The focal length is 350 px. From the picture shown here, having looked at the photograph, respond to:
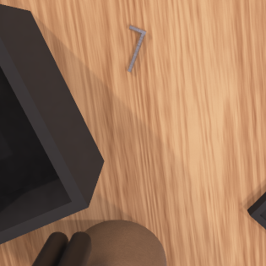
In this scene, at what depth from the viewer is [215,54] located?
0.283 metres

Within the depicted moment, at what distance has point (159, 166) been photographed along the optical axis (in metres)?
0.311

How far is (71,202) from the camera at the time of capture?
229 mm

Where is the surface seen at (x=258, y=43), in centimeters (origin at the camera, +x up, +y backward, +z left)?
(7.5, -27.9, -10.5)

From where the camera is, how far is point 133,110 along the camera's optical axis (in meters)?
0.299

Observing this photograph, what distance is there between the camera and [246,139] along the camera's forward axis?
0.301 meters

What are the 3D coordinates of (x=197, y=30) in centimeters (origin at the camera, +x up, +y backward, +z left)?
(8.5, -27.8, -5.3)

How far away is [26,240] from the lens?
1.101ft

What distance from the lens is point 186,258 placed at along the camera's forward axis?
335 mm

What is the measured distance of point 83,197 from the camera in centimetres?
22.9
